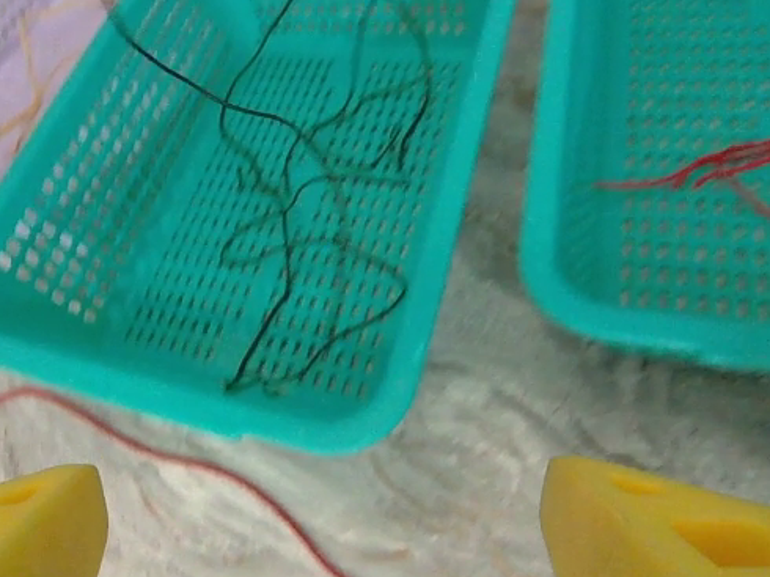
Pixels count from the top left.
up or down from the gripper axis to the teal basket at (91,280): down
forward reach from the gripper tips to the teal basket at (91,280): 284 millimeters
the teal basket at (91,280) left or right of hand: left
